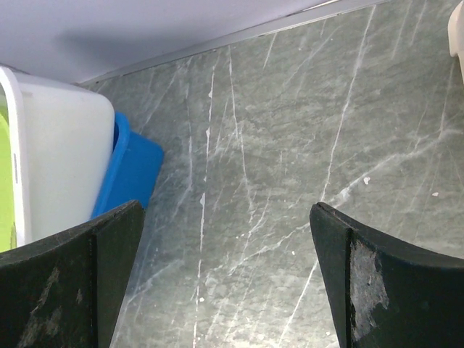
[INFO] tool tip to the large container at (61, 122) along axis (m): 0.196
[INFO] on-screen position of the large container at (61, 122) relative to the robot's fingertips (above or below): above
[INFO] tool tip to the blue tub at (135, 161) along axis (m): 0.239
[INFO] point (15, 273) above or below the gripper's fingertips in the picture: below
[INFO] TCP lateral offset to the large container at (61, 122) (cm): left: 22.3
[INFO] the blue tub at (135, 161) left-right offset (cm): left: 17.0
